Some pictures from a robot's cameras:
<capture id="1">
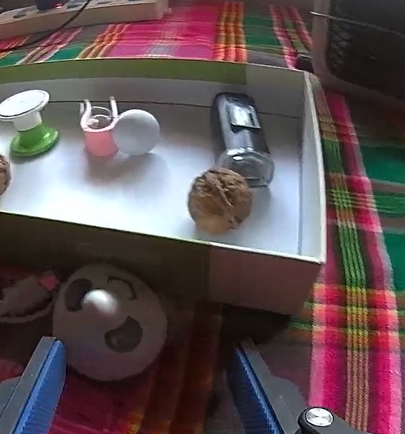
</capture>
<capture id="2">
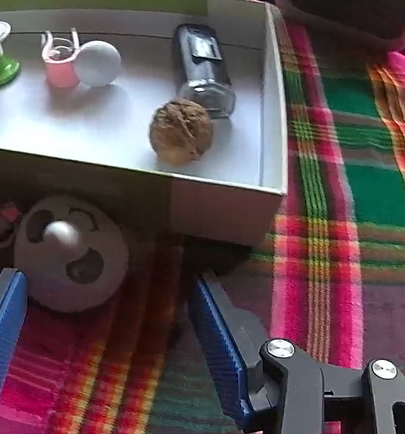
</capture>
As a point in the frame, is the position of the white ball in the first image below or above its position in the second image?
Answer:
below
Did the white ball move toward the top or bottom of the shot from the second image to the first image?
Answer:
bottom
